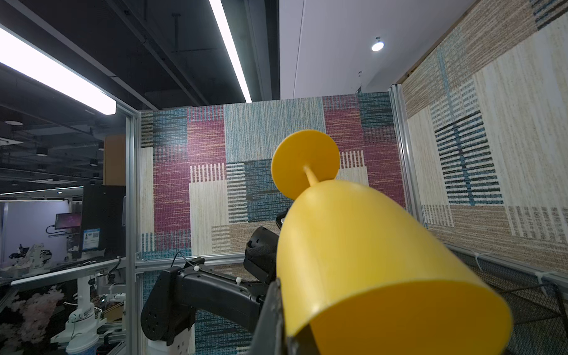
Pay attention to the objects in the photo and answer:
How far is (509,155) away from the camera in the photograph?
1.500 feet

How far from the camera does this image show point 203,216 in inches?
30.59

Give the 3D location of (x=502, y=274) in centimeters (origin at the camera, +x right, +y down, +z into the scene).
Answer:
(46.8, 19.5, 45.6)

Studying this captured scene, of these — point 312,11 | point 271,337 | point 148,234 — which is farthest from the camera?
point 312,11

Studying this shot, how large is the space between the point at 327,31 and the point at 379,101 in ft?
5.192

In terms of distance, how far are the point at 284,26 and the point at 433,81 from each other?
5.609 ft

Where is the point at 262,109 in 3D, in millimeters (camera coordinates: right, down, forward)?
(-82, -250, 816)

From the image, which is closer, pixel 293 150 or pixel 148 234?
pixel 293 150

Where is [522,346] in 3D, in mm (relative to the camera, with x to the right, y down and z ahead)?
(543, 358, 486)

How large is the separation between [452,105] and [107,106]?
39.78 inches

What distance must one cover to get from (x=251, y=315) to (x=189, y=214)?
0.538m

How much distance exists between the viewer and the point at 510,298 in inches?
16.46

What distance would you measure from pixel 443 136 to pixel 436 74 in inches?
6.94

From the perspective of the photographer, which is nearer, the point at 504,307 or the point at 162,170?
the point at 504,307

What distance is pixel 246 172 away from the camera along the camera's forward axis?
79.4cm

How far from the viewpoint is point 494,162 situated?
1.611ft

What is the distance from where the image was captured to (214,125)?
2.645ft

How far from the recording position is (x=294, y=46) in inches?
85.99

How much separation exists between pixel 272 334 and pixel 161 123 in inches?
35.64

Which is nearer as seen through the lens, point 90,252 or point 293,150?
point 293,150

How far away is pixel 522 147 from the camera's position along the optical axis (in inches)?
16.94

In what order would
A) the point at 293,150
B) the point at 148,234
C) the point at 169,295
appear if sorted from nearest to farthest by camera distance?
1. the point at 293,150
2. the point at 169,295
3. the point at 148,234

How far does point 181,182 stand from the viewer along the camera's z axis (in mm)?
785
